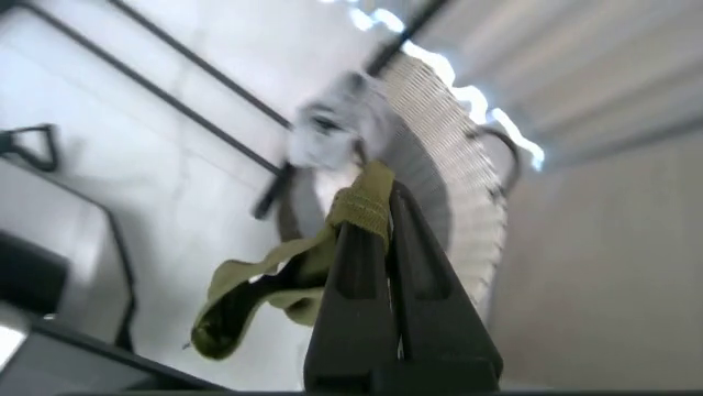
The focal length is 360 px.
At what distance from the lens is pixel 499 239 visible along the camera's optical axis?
2.209ft

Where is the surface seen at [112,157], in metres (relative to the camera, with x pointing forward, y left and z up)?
(0.802, 0.540, 0.093)

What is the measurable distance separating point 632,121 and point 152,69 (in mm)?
1529

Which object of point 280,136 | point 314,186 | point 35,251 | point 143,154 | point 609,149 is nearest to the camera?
point 35,251

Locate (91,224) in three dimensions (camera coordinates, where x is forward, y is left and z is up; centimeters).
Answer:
(54.3, 39.9, -4.1)

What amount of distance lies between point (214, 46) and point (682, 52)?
1.33 meters

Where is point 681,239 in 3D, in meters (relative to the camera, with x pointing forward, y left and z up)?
(0.892, -0.853, -0.105)

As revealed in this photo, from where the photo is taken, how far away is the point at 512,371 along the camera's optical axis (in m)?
1.05

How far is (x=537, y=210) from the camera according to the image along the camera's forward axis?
4.220ft

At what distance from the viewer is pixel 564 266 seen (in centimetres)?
109.7

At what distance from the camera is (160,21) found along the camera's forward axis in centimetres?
93.3

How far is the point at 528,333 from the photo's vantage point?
42.27 inches

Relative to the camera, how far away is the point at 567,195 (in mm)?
1232

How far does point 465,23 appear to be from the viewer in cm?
119.8

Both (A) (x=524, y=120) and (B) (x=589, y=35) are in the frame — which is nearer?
(B) (x=589, y=35)

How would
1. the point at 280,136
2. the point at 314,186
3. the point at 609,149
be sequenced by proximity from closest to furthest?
the point at 314,186, the point at 280,136, the point at 609,149

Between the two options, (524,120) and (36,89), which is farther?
(524,120)

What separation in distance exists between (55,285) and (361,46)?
109.1 centimetres

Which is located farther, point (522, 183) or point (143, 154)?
point (522, 183)

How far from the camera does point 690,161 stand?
97.6 centimetres

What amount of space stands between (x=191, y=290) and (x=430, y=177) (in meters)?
0.62

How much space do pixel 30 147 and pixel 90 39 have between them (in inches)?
11.88

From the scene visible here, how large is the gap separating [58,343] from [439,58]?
4.516ft
